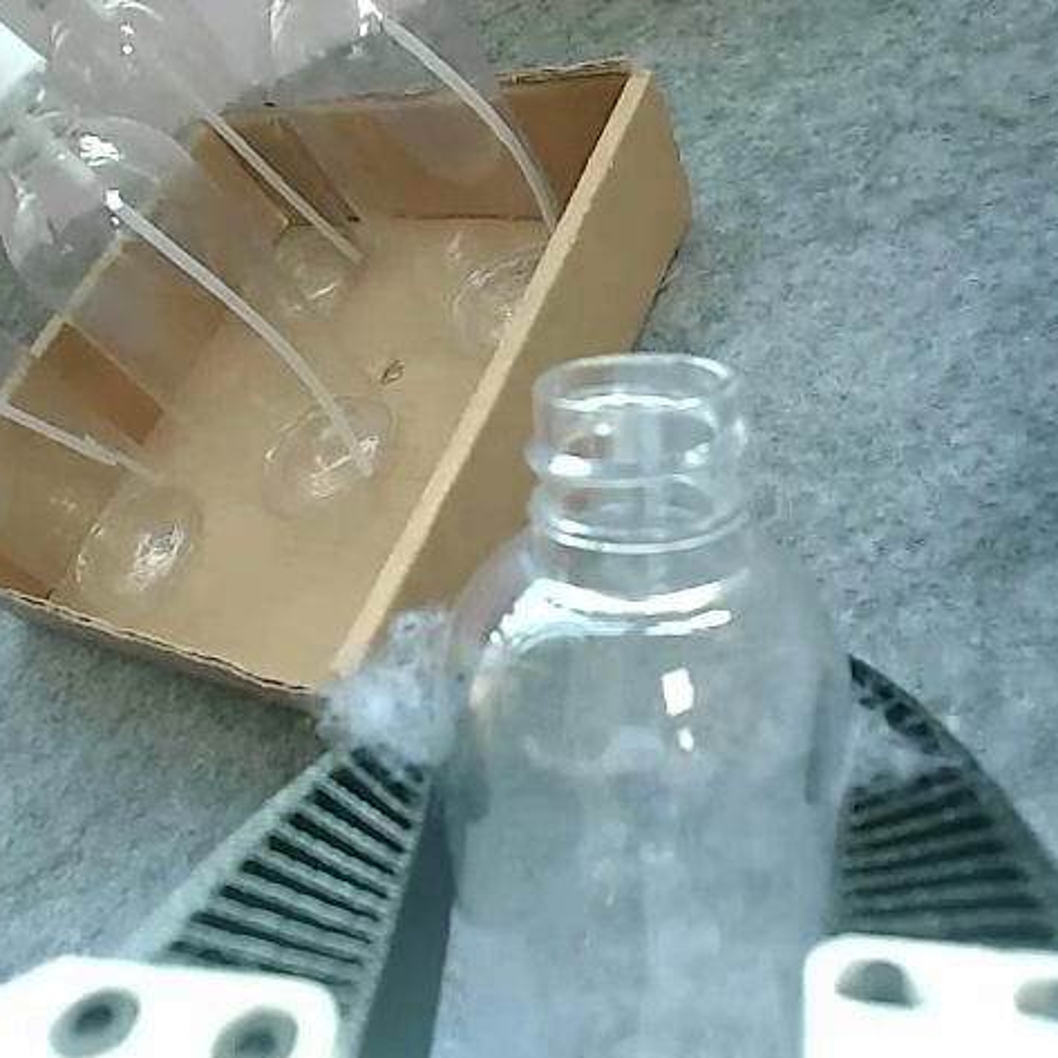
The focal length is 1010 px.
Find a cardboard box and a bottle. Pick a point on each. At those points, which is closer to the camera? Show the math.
Cardboard box: pixel (282, 605), depth ≈ 24.0 cm
Bottle: pixel (124, 235), depth ≈ 19.5 cm
Depths: 19.5 < 24.0
Closer: bottle
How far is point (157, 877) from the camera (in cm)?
21.5
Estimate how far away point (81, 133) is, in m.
0.190
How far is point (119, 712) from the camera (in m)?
0.246
